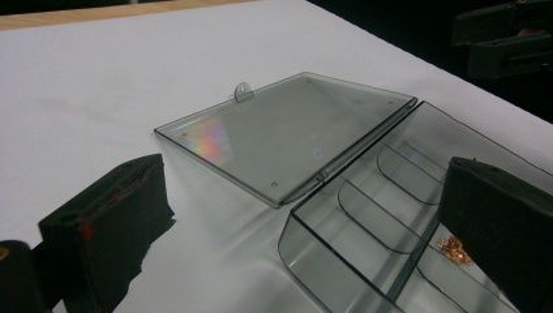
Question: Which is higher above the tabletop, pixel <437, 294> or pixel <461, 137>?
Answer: pixel <461, 137>

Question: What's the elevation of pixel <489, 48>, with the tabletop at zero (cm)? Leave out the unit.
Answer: 10.4

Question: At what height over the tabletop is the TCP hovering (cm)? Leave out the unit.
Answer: 7.2

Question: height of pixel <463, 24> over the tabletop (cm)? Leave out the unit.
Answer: 10.1

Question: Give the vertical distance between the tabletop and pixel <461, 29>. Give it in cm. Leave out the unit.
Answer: 9.7

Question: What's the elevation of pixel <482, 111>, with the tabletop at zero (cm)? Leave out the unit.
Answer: 0.0

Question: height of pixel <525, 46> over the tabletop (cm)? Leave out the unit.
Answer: 11.1

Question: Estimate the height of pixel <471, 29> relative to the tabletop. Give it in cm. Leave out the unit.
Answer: 10.0

